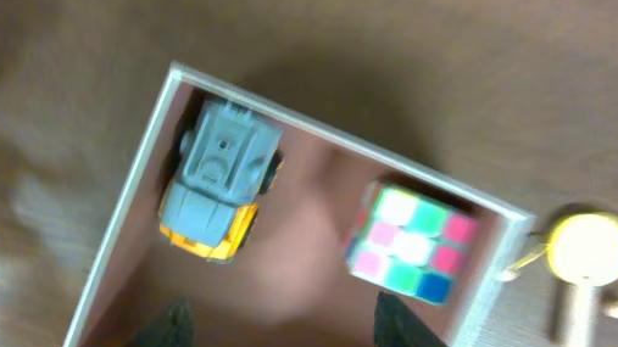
Of point (37, 135) and point (98, 312), the one nearer the lens is point (98, 312).
Point (70, 16) lies at roughly 281 mm from the camera.
The straight-line distance between point (410, 10) and point (98, 312) is 289 mm.
The estimated depth of point (61, 245) from the camera is 290 mm.
The Euclidean distance from point (383, 140) to point (61, 245) measures 258 mm.
Along the camera's viewing axis, point (410, 10) is 288 mm out.
Point (383, 140) is at a depth of 293 mm.
